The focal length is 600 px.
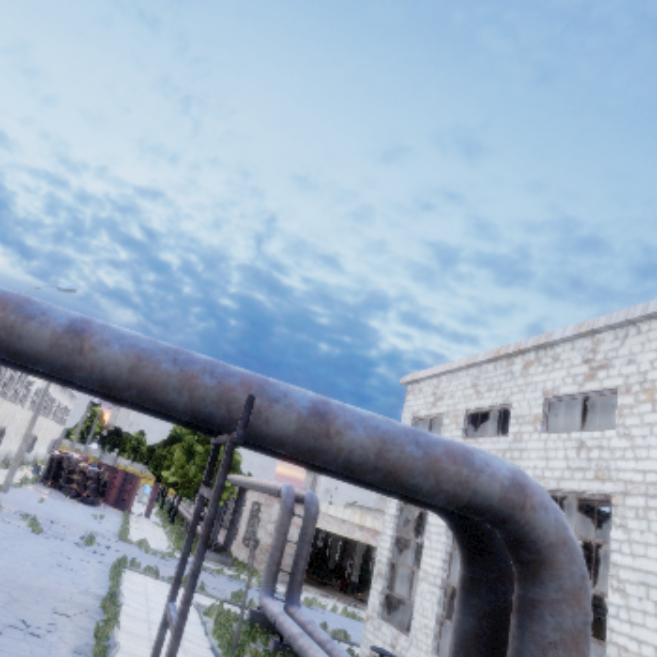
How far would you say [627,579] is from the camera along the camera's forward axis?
15209 millimetres

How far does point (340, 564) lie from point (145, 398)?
61.6m

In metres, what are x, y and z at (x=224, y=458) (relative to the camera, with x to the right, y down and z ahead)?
(-0.94, 1.08, 5.32)

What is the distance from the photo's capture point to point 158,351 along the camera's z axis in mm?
5115

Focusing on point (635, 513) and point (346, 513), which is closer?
point (635, 513)

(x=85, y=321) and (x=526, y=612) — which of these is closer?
(x=85, y=321)

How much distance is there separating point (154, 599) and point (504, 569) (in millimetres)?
20268

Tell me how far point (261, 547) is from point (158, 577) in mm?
16818

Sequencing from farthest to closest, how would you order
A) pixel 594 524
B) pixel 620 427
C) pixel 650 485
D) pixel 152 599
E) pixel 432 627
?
pixel 594 524 → pixel 152 599 → pixel 432 627 → pixel 620 427 → pixel 650 485

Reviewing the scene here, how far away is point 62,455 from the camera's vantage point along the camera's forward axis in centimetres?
5180

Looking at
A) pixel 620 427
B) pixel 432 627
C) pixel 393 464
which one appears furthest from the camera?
pixel 432 627

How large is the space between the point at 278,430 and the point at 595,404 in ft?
72.7

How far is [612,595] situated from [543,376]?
6.14 metres

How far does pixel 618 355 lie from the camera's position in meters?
17.1

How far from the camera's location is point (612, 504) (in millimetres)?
16100

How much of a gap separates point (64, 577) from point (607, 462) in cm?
1750

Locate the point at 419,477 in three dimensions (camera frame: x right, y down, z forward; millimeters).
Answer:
(693, 1205, 5614)

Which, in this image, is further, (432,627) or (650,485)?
(432,627)

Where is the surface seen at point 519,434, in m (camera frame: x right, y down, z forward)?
(5.43, 2.95, 20.26)

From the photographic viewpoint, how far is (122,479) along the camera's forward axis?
5459cm

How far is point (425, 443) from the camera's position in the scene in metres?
5.69

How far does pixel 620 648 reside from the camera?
49.1 ft

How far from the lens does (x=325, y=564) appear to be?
56.3 metres
